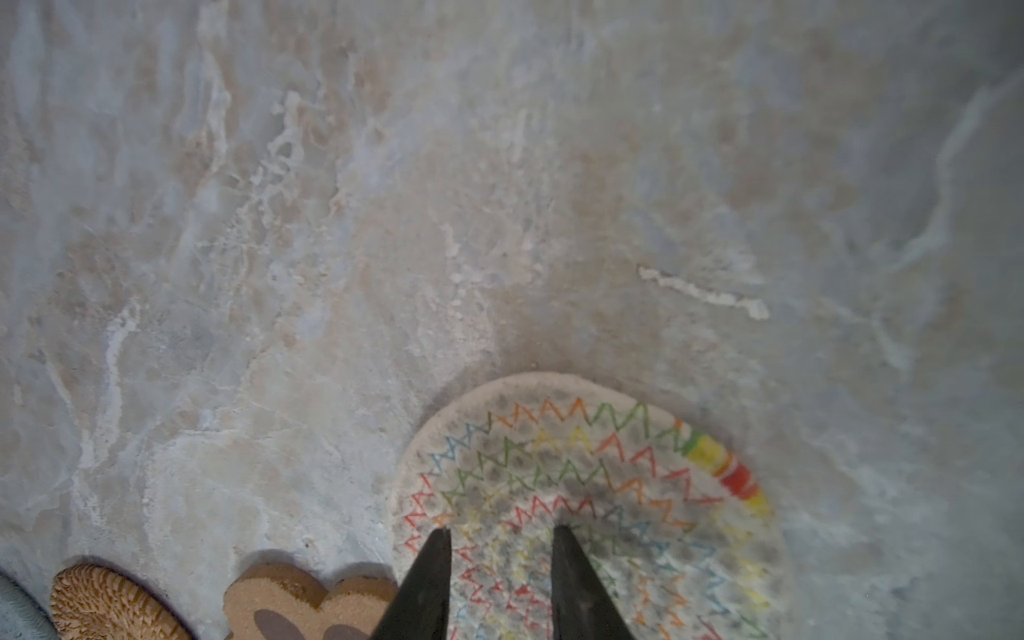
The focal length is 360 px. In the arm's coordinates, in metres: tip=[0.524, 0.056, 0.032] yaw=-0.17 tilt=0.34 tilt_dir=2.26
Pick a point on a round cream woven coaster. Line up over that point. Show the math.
Round cream woven coaster: pixel (582, 471)
Spot straight below the gripper: (504, 528)
Gap right in the picture ≈ 0.020 m
Gap up in the picture ≈ 0.020 m
Picture right, in the arm's axes = (cos(yaw), sin(yaw)) = (cos(-0.17), sin(-0.17)) = (0.986, -0.169)
Picture up, in the arm's axes = (-sin(yaw), cos(yaw)) = (0.169, 0.986)
Move = gap right × picture right + gap up × picture up = 0.020 × (0.986, -0.169) + 0.020 × (0.169, 0.986) = (0.023, 0.016) m
Goal = tip + move = (0.524, 0.056) + (0.023, 0.016) = (0.547, 0.072) m
Length of the move = √(0.023² + 0.016²) = 0.028 m
Already lined up (within 0.02 m)? 0.028 ≥ 0.02, so no
